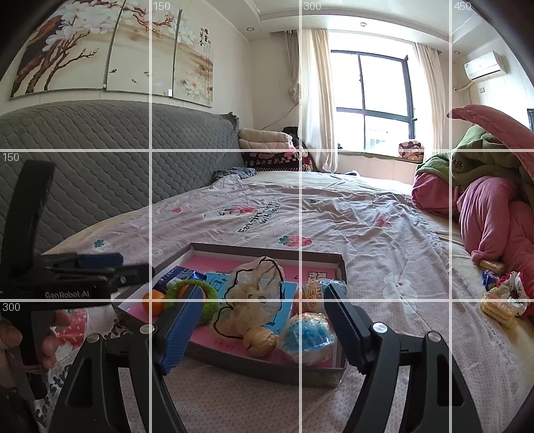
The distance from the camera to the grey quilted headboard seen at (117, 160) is 69 cm.
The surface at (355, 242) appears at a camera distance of 45 cm.
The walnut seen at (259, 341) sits 18 cm from the camera.
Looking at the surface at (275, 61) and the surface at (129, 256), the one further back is the surface at (275, 61).
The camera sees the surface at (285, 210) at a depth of 67 cm.
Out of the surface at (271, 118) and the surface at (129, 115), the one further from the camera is the surface at (271, 118).
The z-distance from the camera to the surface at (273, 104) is 245 cm.
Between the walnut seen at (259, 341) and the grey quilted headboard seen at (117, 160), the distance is 93 cm.
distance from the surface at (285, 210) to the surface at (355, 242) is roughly 28 cm
